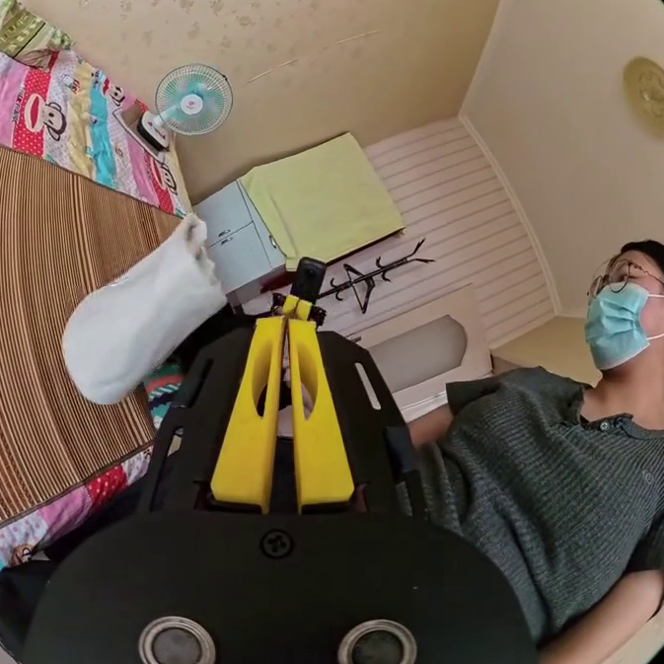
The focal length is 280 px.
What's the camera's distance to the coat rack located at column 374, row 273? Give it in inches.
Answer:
90.5 inches
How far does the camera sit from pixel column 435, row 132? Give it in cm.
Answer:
221.8 centimetres
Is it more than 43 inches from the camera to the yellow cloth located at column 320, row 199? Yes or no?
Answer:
yes
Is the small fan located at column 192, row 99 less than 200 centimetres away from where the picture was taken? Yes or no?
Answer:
yes
